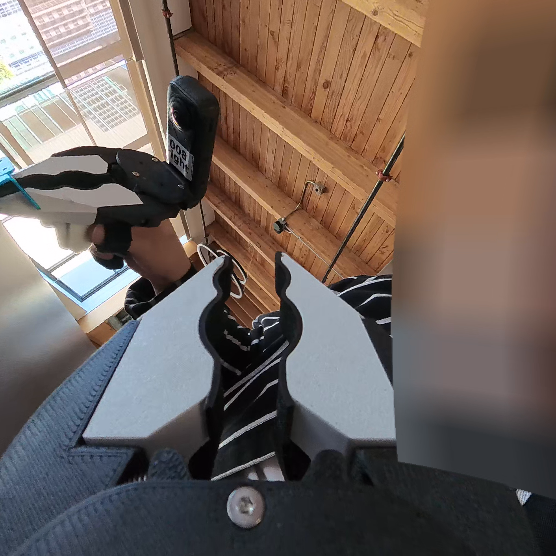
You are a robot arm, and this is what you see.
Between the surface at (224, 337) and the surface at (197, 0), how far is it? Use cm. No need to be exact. 420 cm
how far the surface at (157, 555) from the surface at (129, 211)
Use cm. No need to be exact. 24 cm
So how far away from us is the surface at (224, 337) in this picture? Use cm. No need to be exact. 35 cm
